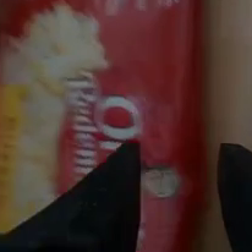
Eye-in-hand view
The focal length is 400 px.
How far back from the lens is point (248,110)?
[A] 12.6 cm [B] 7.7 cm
A
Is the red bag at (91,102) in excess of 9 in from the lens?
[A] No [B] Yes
A
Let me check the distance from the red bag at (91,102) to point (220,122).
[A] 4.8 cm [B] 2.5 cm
A
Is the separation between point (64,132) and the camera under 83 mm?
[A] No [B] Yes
A
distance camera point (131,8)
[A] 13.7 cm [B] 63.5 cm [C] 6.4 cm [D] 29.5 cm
A
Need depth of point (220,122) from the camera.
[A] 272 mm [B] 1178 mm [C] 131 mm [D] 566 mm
C
